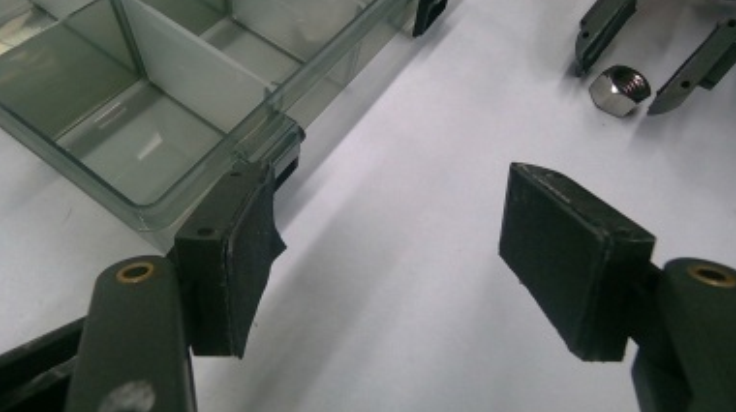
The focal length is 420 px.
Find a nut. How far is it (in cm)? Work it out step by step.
Pixel: (620, 88)
Edges: (600, 107), (637, 74)
Span in the image = sqrt((637 - 600)**2 + (107 - 74)**2) = 50 px
Actual span ~ 2.2 cm
Distance = focal length * actual span / span in the image = 420 * 2.2 / 50 = 18.5 cm
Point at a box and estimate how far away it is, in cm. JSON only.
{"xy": [217, 161], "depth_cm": 10.8}
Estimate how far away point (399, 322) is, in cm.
13.7
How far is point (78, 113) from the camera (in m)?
0.15
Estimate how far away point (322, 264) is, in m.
0.14
